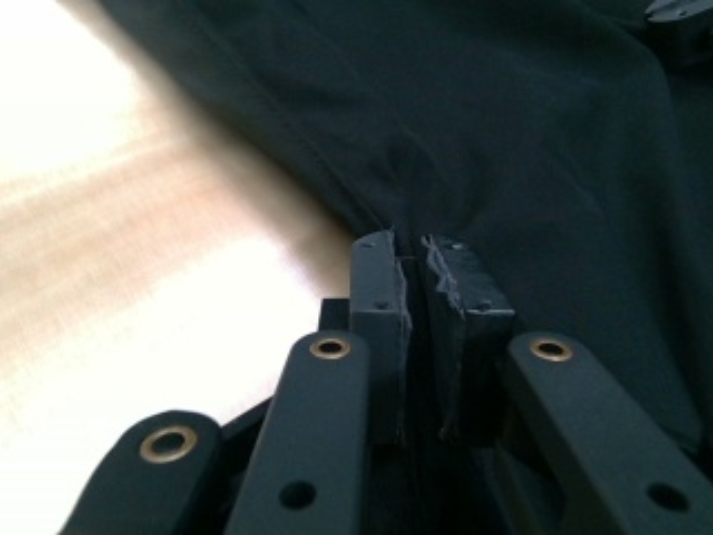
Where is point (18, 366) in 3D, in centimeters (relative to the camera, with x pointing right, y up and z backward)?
(-8.0, -2.4, -11.5)

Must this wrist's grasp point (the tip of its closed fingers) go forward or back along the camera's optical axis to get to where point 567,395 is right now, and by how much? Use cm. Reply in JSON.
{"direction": "back", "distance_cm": 4.7}

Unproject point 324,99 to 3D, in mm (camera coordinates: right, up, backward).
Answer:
(-13, 66, -188)

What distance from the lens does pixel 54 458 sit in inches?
4.23

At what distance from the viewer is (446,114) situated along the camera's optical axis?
0.211 meters

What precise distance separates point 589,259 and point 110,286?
163mm

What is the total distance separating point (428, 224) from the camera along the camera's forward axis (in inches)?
6.84

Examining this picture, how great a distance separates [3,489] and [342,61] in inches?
7.17

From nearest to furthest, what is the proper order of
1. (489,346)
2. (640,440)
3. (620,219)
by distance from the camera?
1. (640,440)
2. (489,346)
3. (620,219)

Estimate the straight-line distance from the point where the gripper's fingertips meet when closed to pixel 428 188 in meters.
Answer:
0.081

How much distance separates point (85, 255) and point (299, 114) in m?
0.091

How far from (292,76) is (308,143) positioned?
0.113ft

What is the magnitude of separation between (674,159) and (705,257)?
0.161ft

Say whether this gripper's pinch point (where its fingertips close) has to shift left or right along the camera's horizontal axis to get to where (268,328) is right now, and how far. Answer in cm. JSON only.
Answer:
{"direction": "left", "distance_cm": 3.5}

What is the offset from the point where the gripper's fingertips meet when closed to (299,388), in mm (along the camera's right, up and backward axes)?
(-19, -15, 44)

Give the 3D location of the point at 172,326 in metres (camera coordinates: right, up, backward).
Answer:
(-0.048, -0.016, -0.127)

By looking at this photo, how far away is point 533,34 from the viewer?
0.240 m

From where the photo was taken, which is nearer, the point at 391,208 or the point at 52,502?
the point at 52,502

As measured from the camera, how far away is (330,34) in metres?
0.203

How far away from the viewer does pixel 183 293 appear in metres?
0.133

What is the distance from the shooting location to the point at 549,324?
165 mm

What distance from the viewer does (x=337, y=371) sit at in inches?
2.78

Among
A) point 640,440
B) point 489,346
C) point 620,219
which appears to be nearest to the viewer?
point 640,440

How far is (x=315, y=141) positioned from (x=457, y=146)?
0.209ft

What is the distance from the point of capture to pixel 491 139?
20.8 cm

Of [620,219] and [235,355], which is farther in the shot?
[620,219]

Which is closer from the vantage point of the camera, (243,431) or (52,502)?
(243,431)
